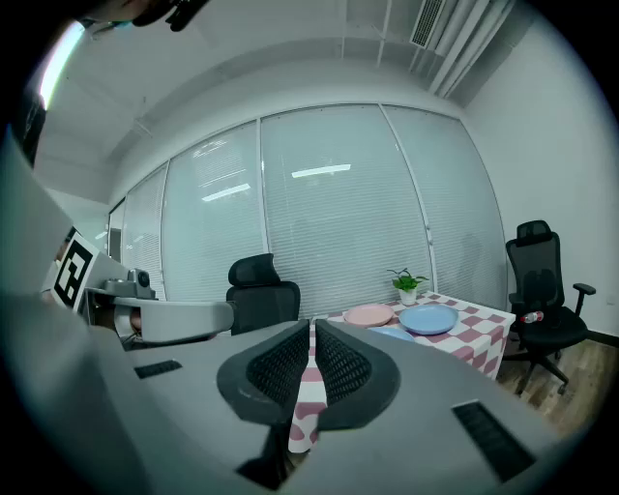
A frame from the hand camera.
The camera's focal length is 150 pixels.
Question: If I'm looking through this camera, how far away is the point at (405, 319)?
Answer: Somewhere near 54.3 centimeters.

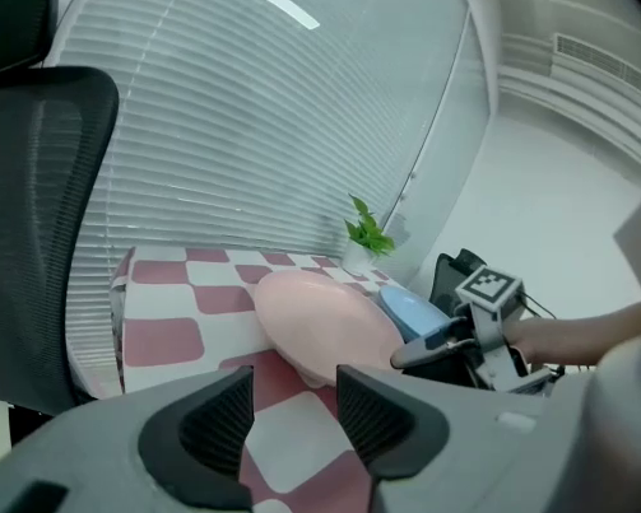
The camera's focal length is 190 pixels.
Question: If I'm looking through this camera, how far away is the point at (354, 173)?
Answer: Somewhere near 62.0 centimeters.

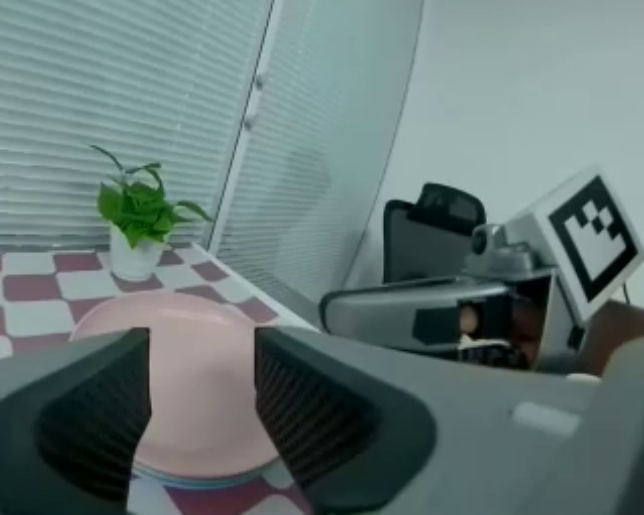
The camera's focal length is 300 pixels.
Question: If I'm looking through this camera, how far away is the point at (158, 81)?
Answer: Somewhere near 46.7 centimeters.

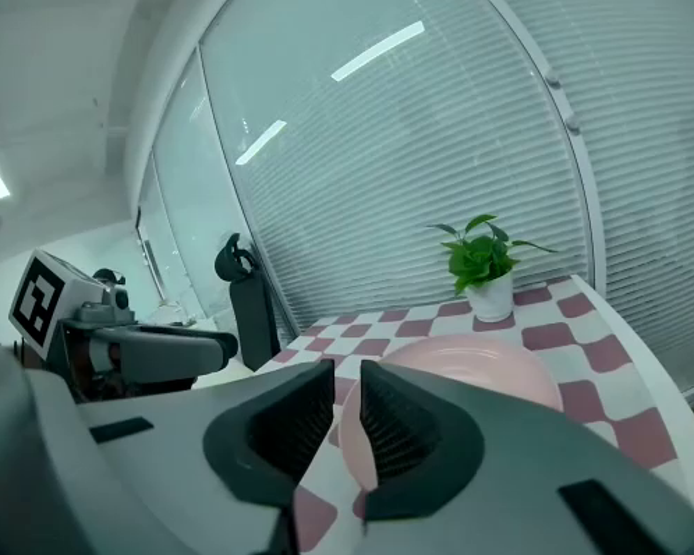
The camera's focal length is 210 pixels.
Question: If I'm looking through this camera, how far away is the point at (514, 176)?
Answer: Somewhere near 38.0 centimeters.

